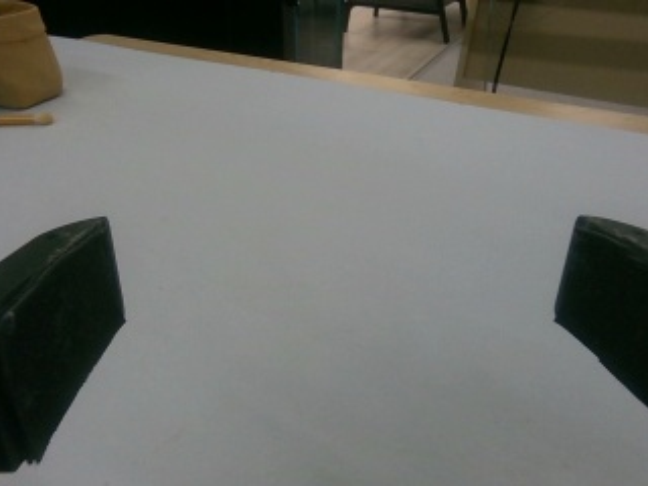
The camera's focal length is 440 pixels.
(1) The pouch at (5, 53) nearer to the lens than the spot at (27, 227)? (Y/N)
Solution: N
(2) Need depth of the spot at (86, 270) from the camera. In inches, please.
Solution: About 3.0 inches
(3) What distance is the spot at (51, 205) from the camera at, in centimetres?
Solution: About 27.2 centimetres
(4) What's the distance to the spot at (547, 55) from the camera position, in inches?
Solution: About 53.8 inches
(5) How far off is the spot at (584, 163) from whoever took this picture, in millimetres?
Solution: About 316 millimetres
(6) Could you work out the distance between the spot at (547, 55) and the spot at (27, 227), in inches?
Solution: About 59.7 inches
